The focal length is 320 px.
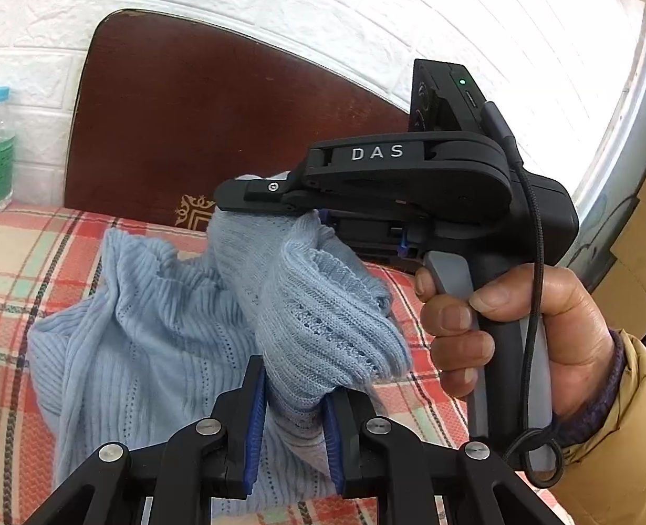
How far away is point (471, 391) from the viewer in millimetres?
134

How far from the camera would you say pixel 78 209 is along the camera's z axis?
323 mm

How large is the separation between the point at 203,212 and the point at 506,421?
1.277 ft

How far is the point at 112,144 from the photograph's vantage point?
0.985 ft

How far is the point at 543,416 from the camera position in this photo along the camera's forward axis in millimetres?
112

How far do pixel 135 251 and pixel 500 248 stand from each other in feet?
0.862

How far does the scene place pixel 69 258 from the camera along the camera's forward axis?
0.246 metres

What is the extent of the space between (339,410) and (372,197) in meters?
0.089

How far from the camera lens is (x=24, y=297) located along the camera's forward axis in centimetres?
18.8

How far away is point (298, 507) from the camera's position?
0.177 metres

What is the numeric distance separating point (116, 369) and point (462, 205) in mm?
216

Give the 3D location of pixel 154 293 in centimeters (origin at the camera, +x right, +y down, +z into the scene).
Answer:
(-13.7, 2.4, 23.8)

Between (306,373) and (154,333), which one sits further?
(154,333)

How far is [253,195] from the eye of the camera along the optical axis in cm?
16.5

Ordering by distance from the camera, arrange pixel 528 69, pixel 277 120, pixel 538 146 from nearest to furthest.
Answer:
1. pixel 277 120
2. pixel 528 69
3. pixel 538 146

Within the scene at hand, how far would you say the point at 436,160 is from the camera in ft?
0.362

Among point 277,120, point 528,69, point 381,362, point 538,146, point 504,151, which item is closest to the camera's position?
point 381,362

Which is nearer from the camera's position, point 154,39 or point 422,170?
point 422,170

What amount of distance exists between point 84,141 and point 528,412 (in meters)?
0.459

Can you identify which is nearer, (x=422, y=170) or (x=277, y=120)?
(x=422, y=170)

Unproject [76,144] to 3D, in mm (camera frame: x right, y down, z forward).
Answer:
(-284, -145, 281)

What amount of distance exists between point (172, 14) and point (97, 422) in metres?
0.378

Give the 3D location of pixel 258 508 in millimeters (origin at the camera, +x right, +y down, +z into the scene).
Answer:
(-39, 160, 163)
